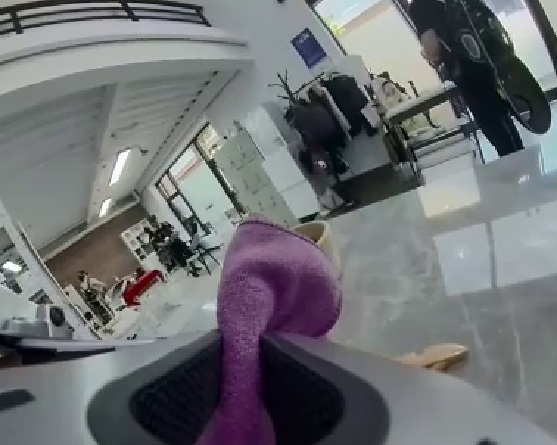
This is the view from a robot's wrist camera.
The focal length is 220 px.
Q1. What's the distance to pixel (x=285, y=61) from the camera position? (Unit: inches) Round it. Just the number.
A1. 106

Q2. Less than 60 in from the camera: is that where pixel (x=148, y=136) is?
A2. no

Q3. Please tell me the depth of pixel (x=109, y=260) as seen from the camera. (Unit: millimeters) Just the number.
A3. 4059

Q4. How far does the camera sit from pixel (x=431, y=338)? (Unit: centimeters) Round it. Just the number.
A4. 22

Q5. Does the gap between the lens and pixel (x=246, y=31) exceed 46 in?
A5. yes

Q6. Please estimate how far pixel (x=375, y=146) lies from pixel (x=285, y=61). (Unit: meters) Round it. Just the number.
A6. 1.66

